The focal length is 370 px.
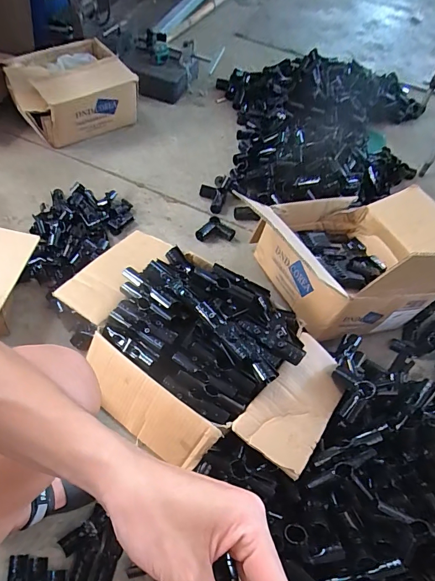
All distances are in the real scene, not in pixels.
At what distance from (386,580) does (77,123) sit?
4.463 ft

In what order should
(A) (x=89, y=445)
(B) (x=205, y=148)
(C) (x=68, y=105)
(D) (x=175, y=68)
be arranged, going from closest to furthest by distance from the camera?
(A) (x=89, y=445) → (C) (x=68, y=105) → (B) (x=205, y=148) → (D) (x=175, y=68)

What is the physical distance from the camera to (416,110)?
1647 millimetres

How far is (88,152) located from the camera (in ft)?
4.035

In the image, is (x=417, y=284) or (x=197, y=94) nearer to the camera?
(x=417, y=284)

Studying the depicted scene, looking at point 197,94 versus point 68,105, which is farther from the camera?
point 197,94

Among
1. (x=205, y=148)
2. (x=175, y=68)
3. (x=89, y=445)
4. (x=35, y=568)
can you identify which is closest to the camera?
(x=89, y=445)

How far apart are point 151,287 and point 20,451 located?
0.494 meters

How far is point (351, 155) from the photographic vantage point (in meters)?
1.250

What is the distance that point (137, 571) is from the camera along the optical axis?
1.722 feet

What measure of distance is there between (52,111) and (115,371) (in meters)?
0.884

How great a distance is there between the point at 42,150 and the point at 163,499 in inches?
50.84

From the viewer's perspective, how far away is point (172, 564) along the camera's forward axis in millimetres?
170

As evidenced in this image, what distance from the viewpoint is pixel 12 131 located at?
1.233 metres

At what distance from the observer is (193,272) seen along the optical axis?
0.774 metres

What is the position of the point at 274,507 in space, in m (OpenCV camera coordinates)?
(0.100, 0.390, 0.616)

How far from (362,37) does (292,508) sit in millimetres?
2223

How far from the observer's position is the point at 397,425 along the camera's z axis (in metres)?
0.718

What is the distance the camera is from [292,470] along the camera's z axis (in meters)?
0.596

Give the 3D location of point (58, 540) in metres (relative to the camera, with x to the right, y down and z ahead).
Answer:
(-0.277, 0.435, 0.535)

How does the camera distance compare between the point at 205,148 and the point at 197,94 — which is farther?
the point at 197,94

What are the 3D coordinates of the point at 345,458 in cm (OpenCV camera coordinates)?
(22.1, 30.1, 64.3)

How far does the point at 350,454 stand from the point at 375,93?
1.406 m
